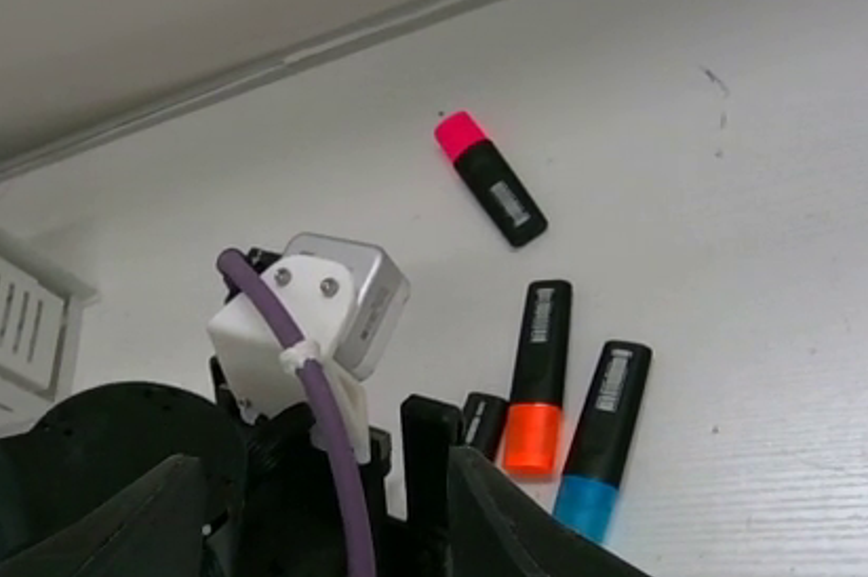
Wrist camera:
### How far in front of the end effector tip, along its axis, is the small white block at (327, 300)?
Moving straight along its axis, the tool tip reaches the level of the small white block at (327, 300) after 105 millimetres.

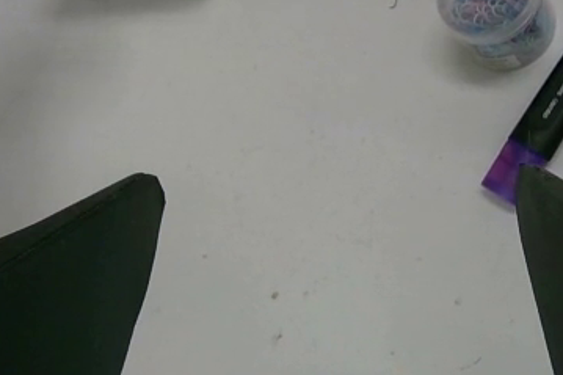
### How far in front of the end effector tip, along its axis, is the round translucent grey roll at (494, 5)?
Moving straight along its axis, the tool tip reaches the level of the round translucent grey roll at (494, 5) after 187 millimetres.

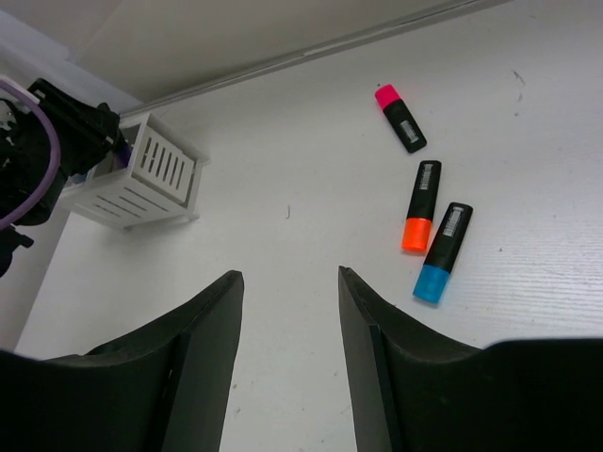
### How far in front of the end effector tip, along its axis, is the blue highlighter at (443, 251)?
Moving straight along its axis, the tool tip reaches the level of the blue highlighter at (443, 251) after 133 millimetres.

